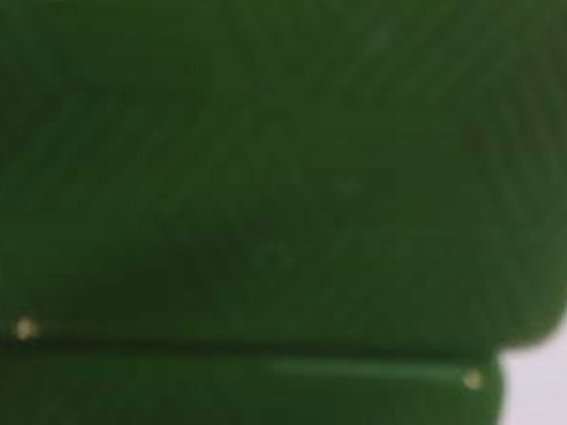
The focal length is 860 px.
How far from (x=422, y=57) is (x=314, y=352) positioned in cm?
2.1

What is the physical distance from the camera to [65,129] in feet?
0.151

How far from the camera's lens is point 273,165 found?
0.163ft

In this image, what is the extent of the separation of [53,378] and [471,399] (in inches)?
1.13

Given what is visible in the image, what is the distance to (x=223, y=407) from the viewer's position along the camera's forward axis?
58mm

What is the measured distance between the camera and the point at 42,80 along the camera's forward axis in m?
0.045

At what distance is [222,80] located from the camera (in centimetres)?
4.7

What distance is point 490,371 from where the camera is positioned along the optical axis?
0.062 metres

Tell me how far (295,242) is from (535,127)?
0.051 ft

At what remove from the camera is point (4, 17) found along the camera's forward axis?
43 millimetres

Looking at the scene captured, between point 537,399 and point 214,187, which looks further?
point 537,399

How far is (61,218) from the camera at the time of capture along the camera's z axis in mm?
49

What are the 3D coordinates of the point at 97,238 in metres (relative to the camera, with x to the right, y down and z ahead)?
(-0.011, 0.002, 0.050)

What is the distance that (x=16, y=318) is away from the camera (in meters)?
0.052

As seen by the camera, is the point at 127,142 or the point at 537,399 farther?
the point at 537,399

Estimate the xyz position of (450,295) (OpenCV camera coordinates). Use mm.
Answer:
(11, 5, 56)

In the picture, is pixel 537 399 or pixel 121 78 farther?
pixel 537 399

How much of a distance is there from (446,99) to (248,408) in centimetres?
2.4

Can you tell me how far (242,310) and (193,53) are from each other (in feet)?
0.056

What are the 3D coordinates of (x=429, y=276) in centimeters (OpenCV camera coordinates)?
(0.9, 0.4, 5.5)
